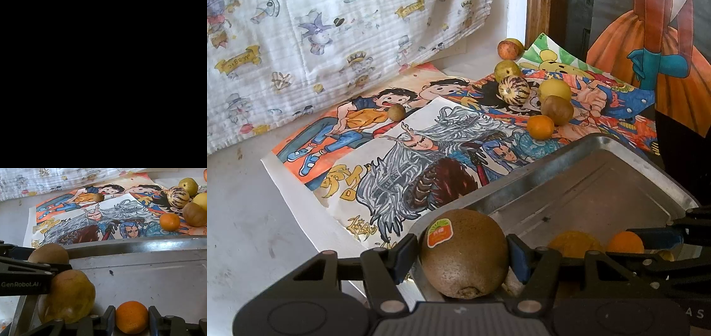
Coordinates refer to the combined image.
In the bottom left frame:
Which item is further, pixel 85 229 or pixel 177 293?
pixel 85 229

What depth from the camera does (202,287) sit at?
0.17 m

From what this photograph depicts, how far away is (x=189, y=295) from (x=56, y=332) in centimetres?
15.5

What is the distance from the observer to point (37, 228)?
0.34 m

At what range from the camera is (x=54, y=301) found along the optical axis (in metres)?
0.14

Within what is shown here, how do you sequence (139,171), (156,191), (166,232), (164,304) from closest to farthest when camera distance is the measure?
(164,304) → (166,232) → (156,191) → (139,171)

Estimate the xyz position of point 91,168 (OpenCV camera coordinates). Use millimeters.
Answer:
(-43, -248, 441)

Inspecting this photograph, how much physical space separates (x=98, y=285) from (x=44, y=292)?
0.269ft

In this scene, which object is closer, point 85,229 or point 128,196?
point 85,229

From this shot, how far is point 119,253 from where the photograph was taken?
0.24 m

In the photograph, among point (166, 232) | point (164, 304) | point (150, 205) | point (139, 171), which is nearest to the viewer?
point (164, 304)

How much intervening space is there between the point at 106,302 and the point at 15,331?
0.381ft

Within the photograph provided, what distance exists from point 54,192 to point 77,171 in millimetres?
104

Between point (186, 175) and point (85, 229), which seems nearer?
point (85, 229)

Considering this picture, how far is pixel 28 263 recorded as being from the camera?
0.472ft

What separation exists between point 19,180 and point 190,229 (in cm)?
48.1

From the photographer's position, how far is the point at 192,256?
211 mm

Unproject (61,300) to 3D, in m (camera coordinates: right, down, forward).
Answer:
(-0.040, 0.044, 0.143)

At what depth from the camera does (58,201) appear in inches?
18.17

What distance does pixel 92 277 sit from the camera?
8.56 inches

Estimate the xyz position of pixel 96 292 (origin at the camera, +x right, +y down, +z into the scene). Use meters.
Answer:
(-0.009, 0.050, 0.196)

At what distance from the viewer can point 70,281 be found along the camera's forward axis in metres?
0.15

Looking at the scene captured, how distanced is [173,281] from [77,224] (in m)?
0.22
